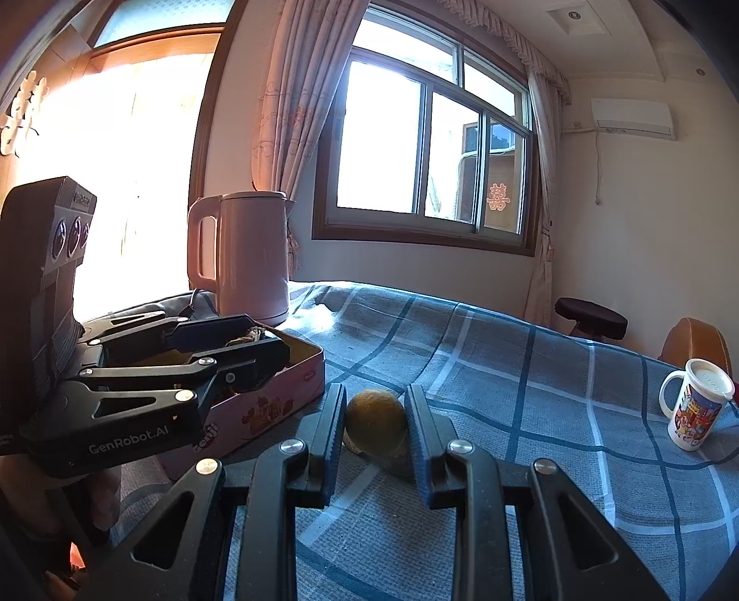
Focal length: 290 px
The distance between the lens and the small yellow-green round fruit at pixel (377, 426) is 10.2 cm.
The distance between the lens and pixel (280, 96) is 80.9 cm.
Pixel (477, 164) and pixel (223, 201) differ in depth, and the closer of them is pixel (223, 201).
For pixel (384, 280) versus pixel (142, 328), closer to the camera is pixel (142, 328).
